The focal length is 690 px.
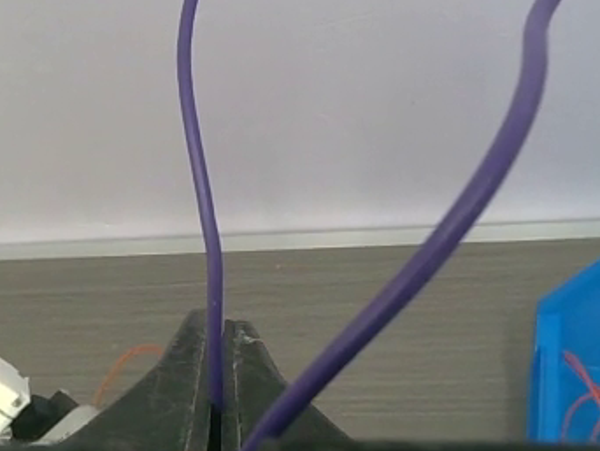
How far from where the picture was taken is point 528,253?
0.590m

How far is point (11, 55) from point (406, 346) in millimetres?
392

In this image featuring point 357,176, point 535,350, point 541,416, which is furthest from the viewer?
point 357,176

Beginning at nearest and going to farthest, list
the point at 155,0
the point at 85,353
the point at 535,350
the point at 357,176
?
the point at 535,350 → the point at 155,0 → the point at 85,353 → the point at 357,176

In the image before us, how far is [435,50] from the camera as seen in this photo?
1.718 ft

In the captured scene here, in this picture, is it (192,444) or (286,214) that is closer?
(192,444)

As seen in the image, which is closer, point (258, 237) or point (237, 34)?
point (237, 34)

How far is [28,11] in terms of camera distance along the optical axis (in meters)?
0.515

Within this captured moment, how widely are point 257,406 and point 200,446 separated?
0.014 meters

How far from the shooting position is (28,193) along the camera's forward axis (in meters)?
0.649

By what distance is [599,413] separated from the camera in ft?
1.556

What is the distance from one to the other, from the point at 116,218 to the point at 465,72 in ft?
1.141

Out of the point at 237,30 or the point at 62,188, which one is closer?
the point at 237,30

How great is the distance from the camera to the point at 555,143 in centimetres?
57.7

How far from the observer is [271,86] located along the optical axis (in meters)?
0.553

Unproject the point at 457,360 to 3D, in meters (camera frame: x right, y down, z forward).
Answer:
(0.116, 0.102, 0.524)

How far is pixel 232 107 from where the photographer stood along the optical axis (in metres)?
0.568

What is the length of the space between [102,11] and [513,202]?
0.380 meters

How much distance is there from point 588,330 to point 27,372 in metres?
0.435

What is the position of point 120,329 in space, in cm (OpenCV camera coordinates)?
(-15.6, 9.0, 58.1)

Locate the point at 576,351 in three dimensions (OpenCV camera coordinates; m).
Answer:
(0.191, 0.088, 0.493)

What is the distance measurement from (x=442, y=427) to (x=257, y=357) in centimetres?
40.2

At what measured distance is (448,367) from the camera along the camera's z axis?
520mm
